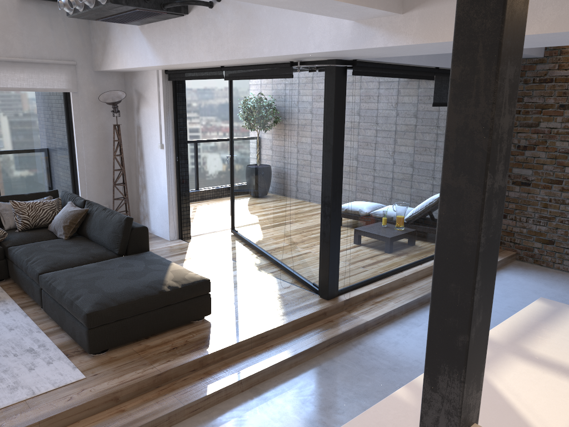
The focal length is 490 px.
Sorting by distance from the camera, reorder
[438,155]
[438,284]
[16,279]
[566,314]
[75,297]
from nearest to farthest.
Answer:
[438,284] → [566,314] → [75,297] → [16,279] → [438,155]

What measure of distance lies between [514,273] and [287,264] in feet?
8.89

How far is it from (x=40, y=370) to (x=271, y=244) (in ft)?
9.14

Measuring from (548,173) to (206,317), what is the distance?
433cm

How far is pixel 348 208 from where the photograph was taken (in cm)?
441

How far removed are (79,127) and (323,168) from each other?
3536 millimetres

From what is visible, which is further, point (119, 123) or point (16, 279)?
point (119, 123)

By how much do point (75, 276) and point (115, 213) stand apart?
93 centimetres

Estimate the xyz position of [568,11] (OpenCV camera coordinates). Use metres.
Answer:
(1.29, -0.95, 2.23)

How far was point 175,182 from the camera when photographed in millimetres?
6068

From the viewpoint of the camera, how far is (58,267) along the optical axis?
414 centimetres

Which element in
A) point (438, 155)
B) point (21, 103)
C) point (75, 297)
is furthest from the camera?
point (21, 103)

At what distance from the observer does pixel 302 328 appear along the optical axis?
408 centimetres

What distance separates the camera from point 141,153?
6.37 metres

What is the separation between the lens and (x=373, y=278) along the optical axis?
4851 millimetres

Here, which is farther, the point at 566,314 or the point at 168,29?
the point at 168,29

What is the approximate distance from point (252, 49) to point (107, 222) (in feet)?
6.89

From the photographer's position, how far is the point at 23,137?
5.80 meters

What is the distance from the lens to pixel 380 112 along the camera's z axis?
14.6 feet

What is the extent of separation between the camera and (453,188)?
3.37 ft

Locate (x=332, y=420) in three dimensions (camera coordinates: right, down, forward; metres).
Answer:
(0.30, 1.24, 3.07)

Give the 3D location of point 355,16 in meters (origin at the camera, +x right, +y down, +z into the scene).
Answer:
(0.43, -1.22, 2.95)

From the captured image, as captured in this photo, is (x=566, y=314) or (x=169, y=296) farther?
(x=169, y=296)
